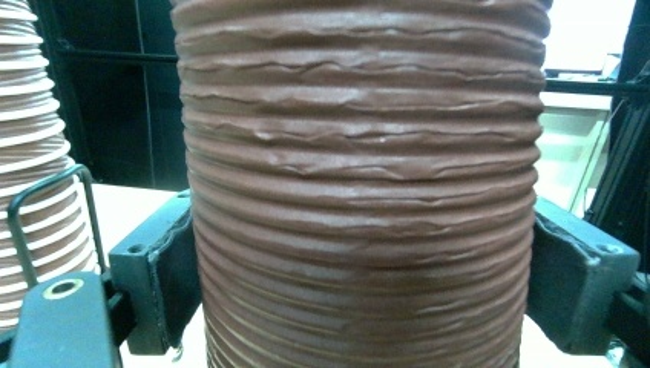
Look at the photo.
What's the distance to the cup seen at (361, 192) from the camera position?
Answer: It's about 0.050 m away.
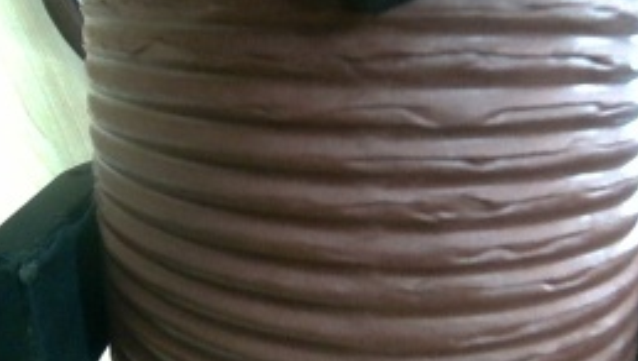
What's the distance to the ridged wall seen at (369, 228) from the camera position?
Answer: It's about 0.053 m away.
